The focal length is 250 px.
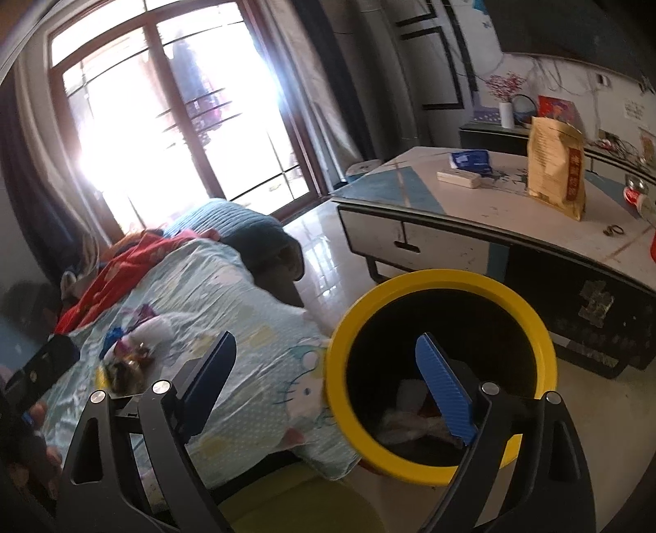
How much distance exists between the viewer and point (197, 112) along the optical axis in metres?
1.38

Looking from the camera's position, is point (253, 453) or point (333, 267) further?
point (333, 267)

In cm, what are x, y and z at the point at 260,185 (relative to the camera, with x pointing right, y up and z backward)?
(-52.9, 67.1, -189.9)

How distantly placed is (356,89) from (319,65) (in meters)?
0.45

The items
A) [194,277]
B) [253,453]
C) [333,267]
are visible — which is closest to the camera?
[253,453]

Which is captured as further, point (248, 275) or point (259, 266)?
point (259, 266)

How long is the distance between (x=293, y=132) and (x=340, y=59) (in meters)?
0.77

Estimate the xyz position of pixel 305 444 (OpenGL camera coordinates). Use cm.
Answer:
(-2.2, -18.7, -22.2)

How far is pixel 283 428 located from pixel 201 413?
0.545 ft

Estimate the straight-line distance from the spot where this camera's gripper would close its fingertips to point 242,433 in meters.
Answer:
0.15

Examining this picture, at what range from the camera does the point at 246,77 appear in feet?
4.82

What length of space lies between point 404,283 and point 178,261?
51.6cm

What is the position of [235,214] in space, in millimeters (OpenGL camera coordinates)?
(-387, 234, -1002)

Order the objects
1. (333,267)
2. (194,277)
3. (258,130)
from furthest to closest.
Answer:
(258,130) → (333,267) → (194,277)

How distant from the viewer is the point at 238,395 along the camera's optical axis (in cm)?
21.5

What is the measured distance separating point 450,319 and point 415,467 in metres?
0.23

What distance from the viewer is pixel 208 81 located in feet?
4.33

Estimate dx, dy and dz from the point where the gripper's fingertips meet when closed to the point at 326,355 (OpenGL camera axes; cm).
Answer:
(-0.1, -5.7, -13.2)

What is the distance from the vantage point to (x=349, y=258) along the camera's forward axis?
1.37 meters

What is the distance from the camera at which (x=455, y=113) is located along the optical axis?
1683mm

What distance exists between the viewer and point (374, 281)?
1.13 metres

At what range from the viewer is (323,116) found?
1.67m

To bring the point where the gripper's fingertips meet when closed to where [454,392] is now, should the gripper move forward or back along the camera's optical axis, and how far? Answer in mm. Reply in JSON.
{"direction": "back", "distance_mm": 57}

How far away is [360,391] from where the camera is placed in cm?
26.7

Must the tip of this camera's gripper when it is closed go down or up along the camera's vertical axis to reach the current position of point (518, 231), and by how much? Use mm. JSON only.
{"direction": "up", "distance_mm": 128}

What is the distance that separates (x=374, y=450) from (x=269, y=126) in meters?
2.11
